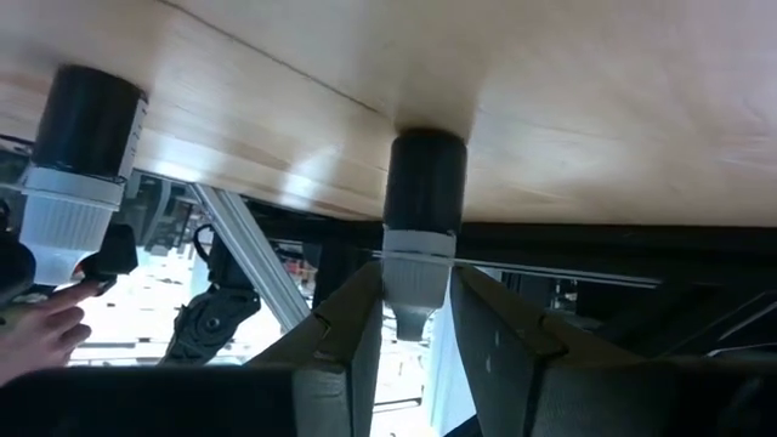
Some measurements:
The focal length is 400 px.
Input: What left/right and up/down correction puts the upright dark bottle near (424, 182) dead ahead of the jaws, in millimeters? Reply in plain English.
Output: The gripper is lined up with the upright dark bottle near (424, 182) once it moves 1 millimetre left and 30 millimetres up.
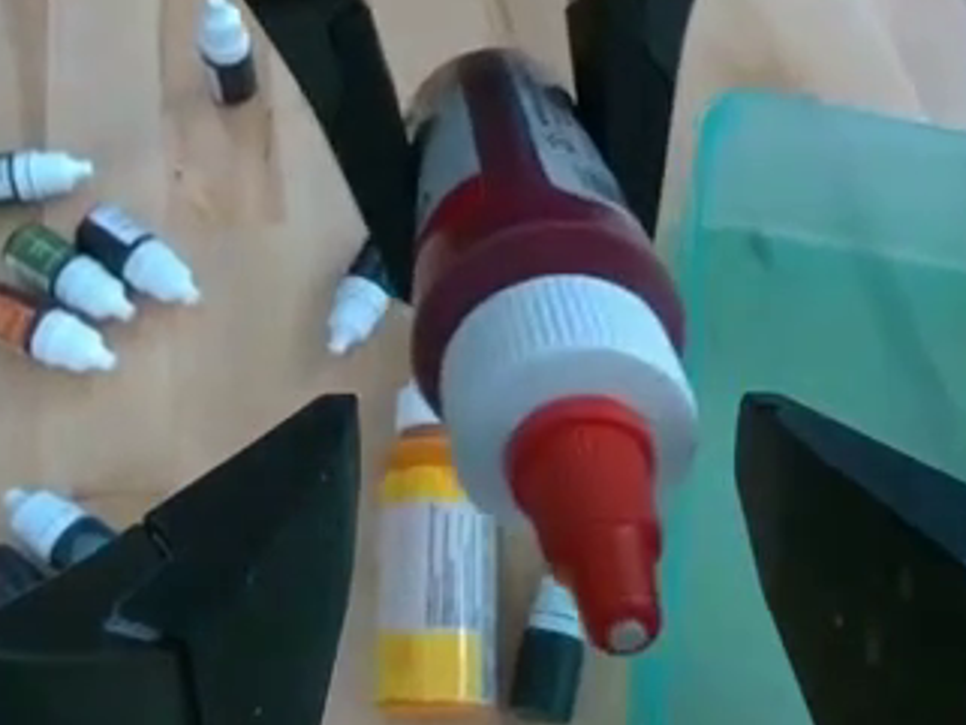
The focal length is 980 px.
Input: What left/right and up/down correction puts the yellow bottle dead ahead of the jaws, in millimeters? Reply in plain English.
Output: The gripper is lined up with the yellow bottle once it moves 28 millimetres left and 116 millimetres down.
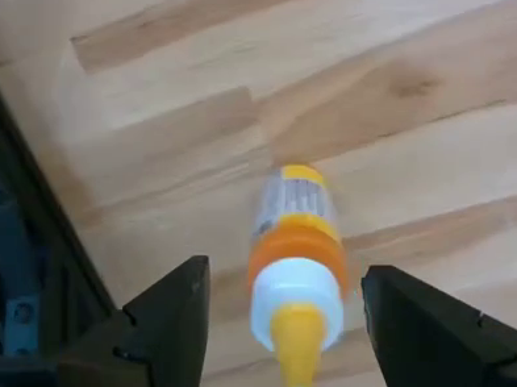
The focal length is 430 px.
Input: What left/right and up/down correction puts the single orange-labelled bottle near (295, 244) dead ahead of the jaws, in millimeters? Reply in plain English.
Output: The gripper is lined up with the single orange-labelled bottle near (295, 244) once it moves 3 millimetres right and 0 millimetres up.
